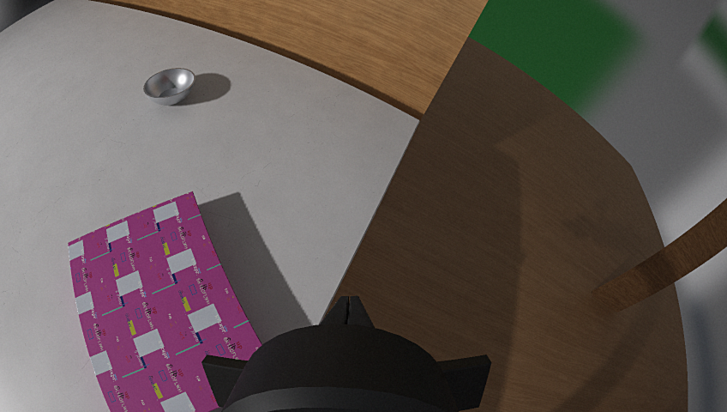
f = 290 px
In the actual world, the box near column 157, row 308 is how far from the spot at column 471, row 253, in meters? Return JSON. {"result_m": 1.264}
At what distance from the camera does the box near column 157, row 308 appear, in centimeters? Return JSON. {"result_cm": 20.5}
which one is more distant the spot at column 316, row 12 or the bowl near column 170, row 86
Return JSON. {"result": "spot at column 316, row 12"}
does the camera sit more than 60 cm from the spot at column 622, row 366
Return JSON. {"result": true}
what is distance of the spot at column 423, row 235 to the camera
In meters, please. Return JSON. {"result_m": 1.226}
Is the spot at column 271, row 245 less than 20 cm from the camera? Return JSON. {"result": false}
